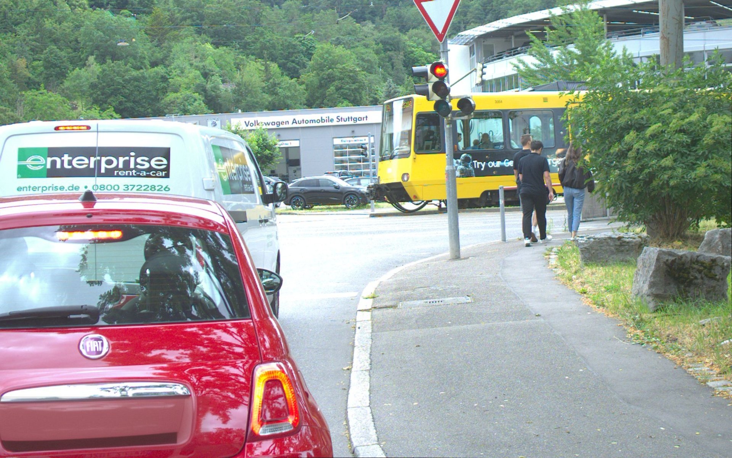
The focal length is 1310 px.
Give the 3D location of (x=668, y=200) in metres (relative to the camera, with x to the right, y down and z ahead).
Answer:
(4.26, -0.32, 18.25)

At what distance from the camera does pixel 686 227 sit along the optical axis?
1858 cm

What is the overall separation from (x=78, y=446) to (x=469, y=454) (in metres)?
3.34

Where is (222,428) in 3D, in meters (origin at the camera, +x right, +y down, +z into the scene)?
(-0.45, 0.64, 4.16)

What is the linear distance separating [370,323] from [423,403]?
4.19 meters

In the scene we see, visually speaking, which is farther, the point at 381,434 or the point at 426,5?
the point at 426,5

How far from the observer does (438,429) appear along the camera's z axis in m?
7.57

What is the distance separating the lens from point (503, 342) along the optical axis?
10757 millimetres

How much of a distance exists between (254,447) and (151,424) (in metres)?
0.33

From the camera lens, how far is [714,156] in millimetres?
17772

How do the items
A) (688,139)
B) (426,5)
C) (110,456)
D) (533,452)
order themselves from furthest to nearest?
(426,5) → (688,139) → (533,452) → (110,456)

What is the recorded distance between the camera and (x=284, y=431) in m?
4.21

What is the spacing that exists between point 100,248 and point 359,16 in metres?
32.2

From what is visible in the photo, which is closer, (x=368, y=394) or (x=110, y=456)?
(x=110, y=456)

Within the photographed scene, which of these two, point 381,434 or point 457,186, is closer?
point 381,434

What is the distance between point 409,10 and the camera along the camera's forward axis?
779 inches

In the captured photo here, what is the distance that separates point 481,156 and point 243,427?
33.3 metres

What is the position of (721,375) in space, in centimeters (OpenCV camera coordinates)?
(243, 102, 885)

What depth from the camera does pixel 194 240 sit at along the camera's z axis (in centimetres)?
462

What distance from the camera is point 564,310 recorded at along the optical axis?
496 inches

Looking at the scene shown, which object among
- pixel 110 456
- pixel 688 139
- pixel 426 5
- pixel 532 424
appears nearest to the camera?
pixel 110 456

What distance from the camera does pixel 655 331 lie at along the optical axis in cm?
1059

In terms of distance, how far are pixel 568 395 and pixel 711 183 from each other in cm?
977
